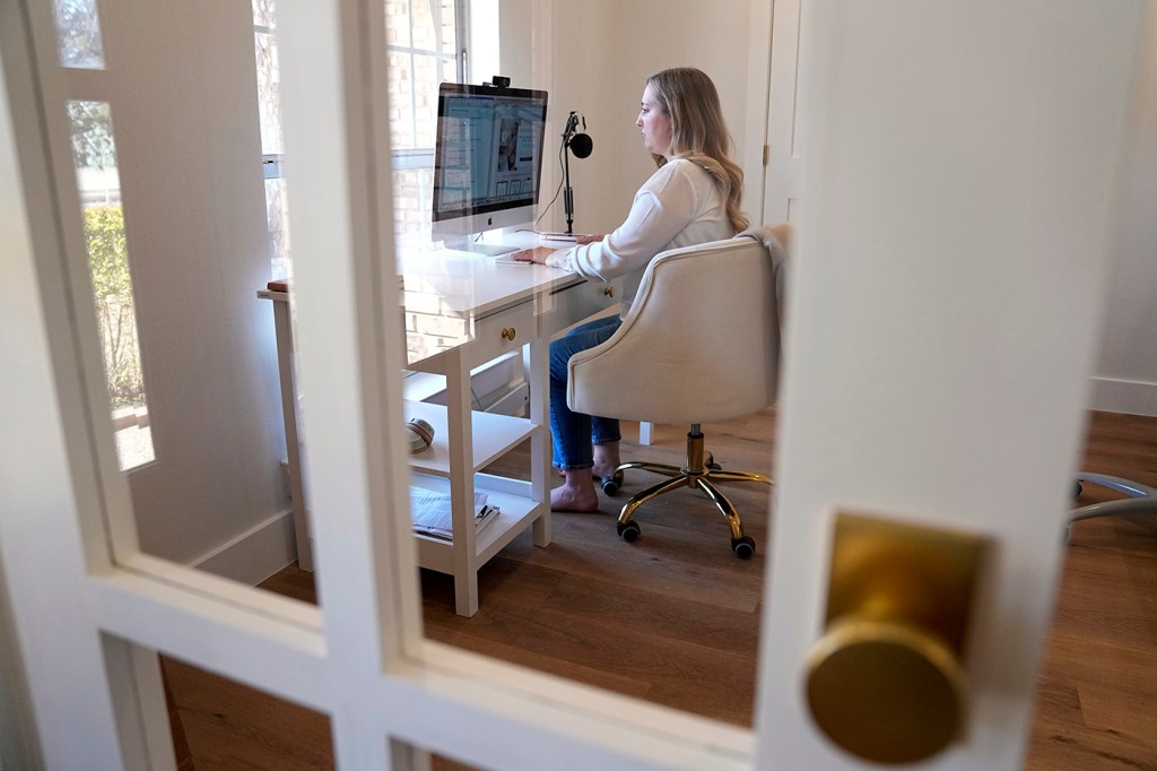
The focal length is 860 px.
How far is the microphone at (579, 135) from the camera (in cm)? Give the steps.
Edge pixels: (578, 112), (578, 159)
Actual size across the view ~ 17.2 cm
Size in pixels = 159 - 112 = 47 px
Distance = focal length * actual size / size in pixels = 860 * 17.2 / 47 = 314.7 cm
